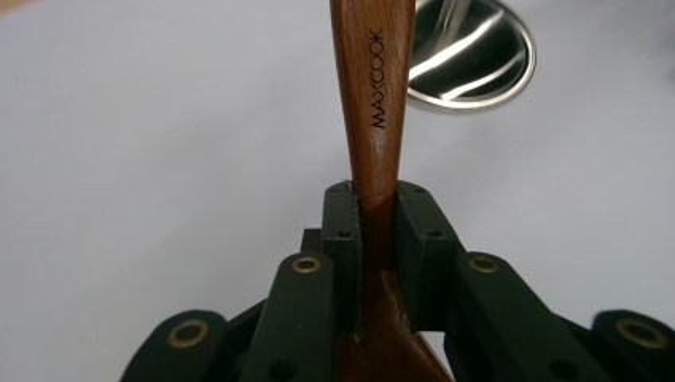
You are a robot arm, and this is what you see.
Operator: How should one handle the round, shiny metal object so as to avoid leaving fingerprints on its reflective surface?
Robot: Hold it by its rim
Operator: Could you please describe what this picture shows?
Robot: A dark gripper holds a brown wooden utensil marked "MAXCOOK" above a plain, pale surface, with a round, shiny metal object partly visible behind it.
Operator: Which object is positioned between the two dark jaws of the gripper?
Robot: A brown wooden utensil
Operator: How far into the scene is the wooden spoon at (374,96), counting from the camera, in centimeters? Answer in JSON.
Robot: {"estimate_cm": 8.7}
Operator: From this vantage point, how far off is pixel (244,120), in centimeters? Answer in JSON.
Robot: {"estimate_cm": 24.7}
